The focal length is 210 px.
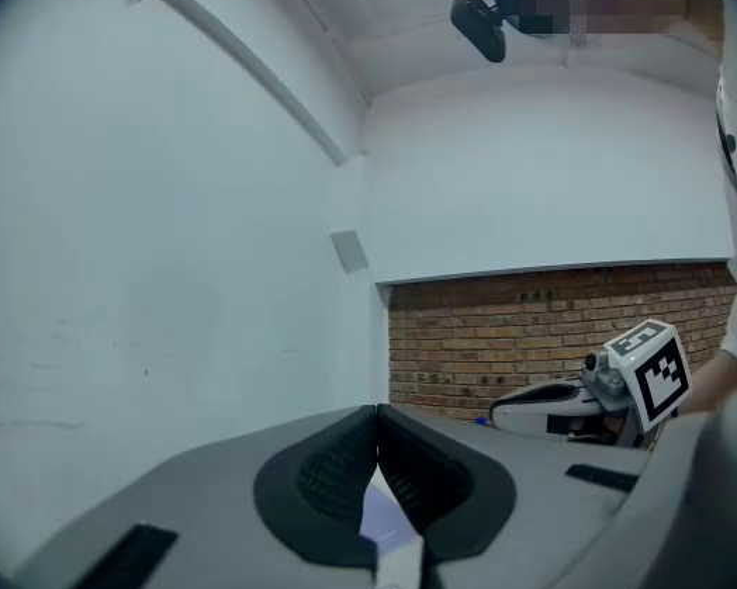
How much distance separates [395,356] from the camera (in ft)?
4.184

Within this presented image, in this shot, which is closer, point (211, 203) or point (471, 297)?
point (211, 203)

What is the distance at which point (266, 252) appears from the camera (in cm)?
78.3

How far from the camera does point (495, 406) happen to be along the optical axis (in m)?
0.179

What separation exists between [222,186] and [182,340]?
52.0cm

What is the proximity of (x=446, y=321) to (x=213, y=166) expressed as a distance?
1305mm

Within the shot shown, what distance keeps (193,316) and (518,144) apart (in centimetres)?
187.9

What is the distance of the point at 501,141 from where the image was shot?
3.571ft

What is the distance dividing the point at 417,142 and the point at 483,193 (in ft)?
2.131

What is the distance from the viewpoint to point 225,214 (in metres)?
0.632

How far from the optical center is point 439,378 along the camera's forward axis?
3.726 ft

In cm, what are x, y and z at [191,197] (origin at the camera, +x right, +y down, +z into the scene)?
(-54.5, -30.3, 52.3)

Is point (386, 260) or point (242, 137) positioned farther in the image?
point (386, 260)

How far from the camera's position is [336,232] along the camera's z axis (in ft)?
3.757

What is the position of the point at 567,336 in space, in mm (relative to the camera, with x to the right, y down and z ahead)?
(1083, 221, 879)

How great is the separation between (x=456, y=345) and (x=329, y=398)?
2.482 feet

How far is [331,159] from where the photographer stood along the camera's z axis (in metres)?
1.232

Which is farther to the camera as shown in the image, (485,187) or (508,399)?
(485,187)

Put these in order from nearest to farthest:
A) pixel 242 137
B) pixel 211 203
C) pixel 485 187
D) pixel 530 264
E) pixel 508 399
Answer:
pixel 508 399, pixel 211 203, pixel 242 137, pixel 530 264, pixel 485 187

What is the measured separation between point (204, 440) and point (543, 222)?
1.716 m

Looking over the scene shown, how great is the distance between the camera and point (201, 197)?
0.553 metres

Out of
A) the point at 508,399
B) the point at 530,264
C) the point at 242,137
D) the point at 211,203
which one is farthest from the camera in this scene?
the point at 530,264

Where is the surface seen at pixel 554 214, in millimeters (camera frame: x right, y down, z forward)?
(1013, -453, 895)
